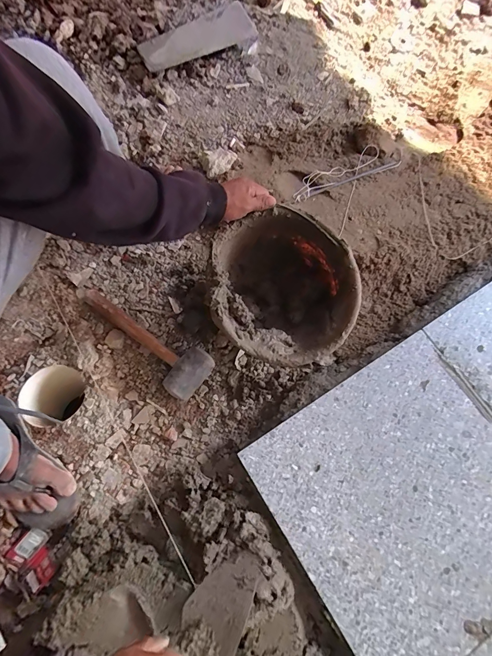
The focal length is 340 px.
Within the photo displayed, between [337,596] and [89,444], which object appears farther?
[89,444]

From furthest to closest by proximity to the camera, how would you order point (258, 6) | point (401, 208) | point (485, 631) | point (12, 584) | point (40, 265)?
point (258, 6) → point (401, 208) → point (40, 265) → point (12, 584) → point (485, 631)

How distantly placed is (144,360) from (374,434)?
43.7cm

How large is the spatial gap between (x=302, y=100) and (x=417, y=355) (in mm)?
727

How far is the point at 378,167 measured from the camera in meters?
0.78

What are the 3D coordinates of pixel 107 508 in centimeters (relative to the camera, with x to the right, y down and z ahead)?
(-22.9, 29.8, 56.0)

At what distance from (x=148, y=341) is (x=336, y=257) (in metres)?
0.37

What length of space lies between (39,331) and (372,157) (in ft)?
2.70

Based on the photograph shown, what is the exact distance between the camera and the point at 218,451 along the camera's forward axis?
0.60 metres

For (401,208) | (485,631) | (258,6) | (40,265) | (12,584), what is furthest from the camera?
(258,6)

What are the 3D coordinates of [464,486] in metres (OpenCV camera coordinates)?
(0.344, 0.249, 0.535)

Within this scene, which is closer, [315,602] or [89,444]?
[315,602]

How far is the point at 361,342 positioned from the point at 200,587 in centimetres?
48.3

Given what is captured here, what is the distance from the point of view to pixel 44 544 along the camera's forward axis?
549mm

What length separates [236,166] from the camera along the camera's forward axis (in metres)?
0.79

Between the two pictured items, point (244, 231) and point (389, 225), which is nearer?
point (244, 231)

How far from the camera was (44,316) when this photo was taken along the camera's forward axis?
2.232ft

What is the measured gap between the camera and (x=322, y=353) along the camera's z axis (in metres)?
0.52

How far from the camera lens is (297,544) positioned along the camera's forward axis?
1.648ft

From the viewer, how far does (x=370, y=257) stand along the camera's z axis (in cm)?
67.1

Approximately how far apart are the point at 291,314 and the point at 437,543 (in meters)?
0.42

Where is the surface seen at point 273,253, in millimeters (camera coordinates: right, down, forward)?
(51, -137, 625)

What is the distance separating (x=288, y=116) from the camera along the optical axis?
33.51 inches
